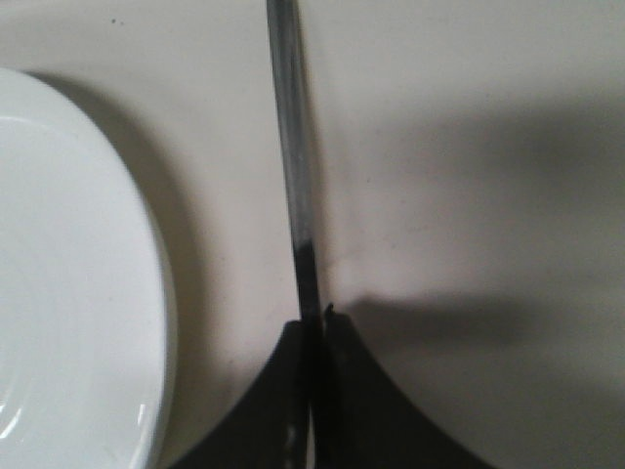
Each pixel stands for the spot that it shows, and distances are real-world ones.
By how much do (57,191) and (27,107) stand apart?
0.03 m

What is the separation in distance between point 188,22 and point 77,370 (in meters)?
0.11

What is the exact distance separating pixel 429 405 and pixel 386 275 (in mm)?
34

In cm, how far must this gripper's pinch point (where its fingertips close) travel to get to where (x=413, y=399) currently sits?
2.7

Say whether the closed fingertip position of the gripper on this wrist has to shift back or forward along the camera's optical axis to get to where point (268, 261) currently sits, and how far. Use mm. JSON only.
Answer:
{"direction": "forward", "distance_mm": 20}

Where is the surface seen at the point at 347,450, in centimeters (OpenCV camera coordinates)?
(0.5, 3.2, 6.9)

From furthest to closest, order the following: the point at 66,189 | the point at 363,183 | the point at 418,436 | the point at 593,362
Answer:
the point at 66,189 > the point at 363,183 > the point at 593,362 > the point at 418,436

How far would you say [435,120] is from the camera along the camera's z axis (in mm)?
132

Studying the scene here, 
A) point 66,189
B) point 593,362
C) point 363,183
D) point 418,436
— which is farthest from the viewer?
point 66,189

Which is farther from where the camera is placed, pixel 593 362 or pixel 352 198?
pixel 352 198

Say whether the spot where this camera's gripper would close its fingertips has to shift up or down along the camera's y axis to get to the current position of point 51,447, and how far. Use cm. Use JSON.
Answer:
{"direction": "down", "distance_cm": 3.5}

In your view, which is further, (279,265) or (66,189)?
(66,189)

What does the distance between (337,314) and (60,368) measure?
9.1 cm

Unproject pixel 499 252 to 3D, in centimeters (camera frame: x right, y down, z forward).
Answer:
(4.8, 0.7, 12.2)

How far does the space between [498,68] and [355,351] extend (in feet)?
0.28

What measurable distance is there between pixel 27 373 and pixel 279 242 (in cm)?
9.0

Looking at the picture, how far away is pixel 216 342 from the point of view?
5.39 inches

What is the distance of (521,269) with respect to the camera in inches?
4.73

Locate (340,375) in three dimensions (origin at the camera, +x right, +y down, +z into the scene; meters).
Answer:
(0.006, 0.027, 0.086)

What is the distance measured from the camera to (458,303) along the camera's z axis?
0.402ft

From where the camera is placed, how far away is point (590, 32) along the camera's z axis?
0.12m

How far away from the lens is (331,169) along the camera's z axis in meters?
0.14

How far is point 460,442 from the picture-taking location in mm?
117

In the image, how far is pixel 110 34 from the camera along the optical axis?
0.16 metres

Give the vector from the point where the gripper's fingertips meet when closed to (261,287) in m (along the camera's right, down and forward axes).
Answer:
(-0.017, -0.014, 0.020)

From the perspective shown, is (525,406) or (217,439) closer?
(217,439)

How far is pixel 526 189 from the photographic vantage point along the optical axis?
0.12 meters
